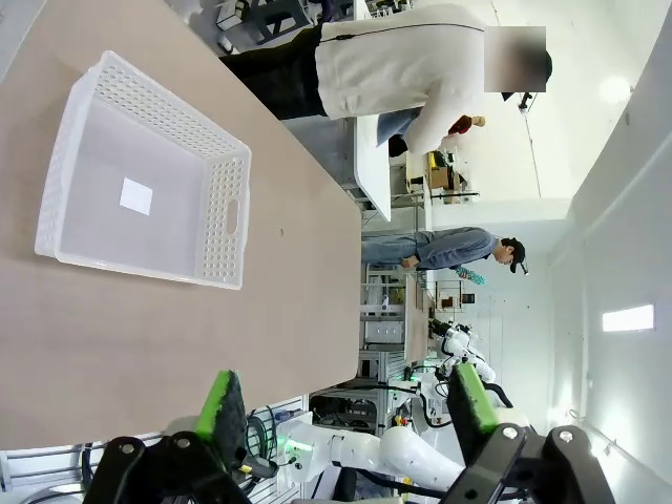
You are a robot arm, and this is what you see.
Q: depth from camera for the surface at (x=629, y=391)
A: It's roughly 2.277 meters from the lens.
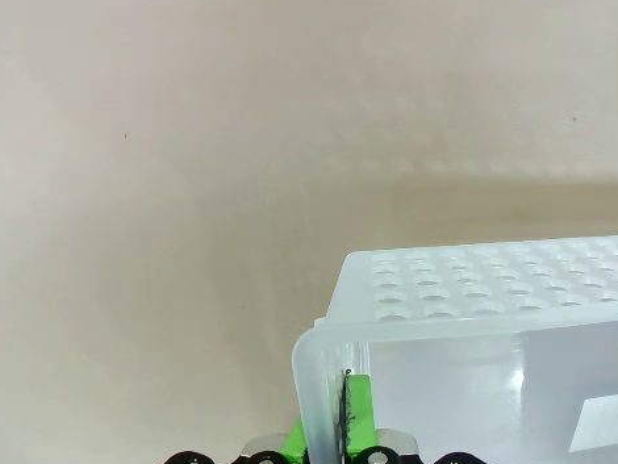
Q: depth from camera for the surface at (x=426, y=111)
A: It's roughly 0.168 meters from the lens.
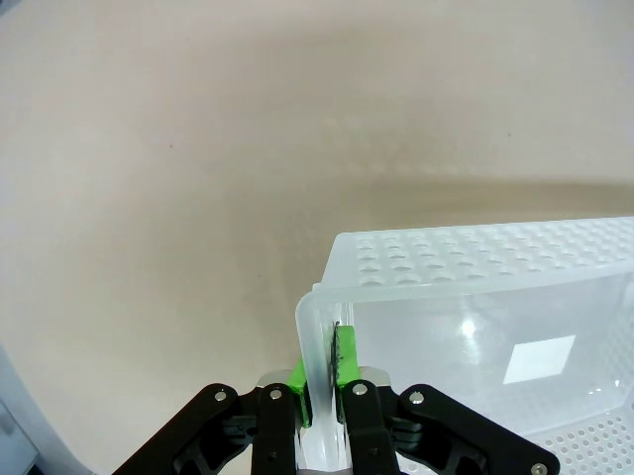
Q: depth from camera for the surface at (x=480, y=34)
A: It's roughly 0.140 meters from the lens.
